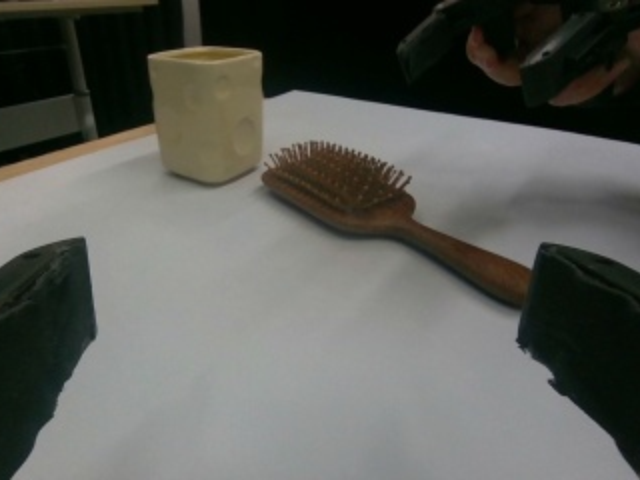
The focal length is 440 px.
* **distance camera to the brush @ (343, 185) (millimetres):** 345
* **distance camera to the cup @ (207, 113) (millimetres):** 366
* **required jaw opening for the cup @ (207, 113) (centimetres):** 9.9
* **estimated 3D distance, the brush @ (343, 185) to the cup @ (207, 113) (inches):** 5.1
